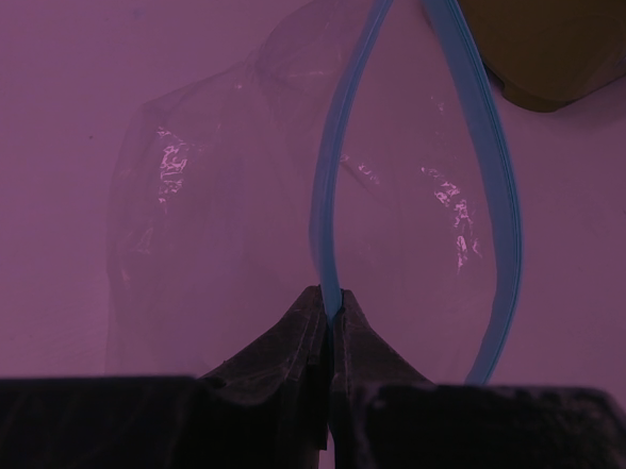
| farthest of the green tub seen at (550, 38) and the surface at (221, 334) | green tub seen at (550, 38) |
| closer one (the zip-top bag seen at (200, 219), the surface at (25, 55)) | zip-top bag seen at (200, 219) |
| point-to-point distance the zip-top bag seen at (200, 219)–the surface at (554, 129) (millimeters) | 382 |
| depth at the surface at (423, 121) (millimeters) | 433 |
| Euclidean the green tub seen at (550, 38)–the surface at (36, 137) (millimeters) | 464 |
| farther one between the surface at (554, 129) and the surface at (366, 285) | surface at (554, 129) |
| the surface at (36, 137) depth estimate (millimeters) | 408 |
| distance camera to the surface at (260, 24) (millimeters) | 512 |
